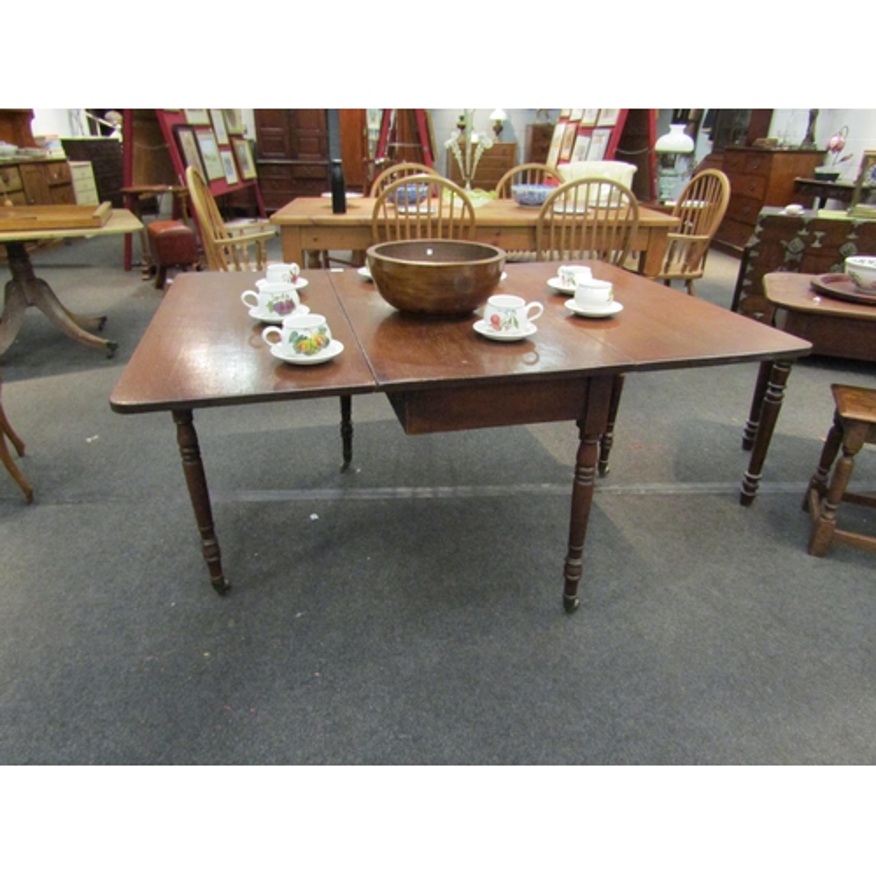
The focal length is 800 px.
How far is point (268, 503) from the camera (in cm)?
240.7
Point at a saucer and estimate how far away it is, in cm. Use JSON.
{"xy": [309, 360], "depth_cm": 157.9}
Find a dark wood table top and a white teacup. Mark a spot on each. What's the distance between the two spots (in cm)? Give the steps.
Dark wood table top: at (421, 347), depth: about 168.1 cm
White teacup: at (300, 335), depth: about 158.8 cm
Offset across the image: about 23.9 cm
Depth offset = 168.1 - 158.8 = 9.3 cm
Straight-line distance = sqrt(offset across the image^2 + depth offset^2) = sqrt(23.9^2 + 9.3^2) = 25.6 cm
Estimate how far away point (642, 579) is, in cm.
209.2
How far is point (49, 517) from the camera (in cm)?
231.2
